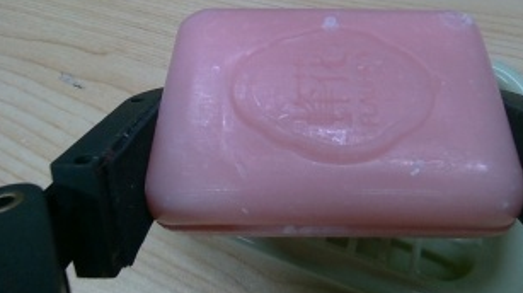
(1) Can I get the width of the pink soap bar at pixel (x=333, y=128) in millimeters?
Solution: 50 mm
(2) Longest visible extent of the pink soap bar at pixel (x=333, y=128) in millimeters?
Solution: 74 mm
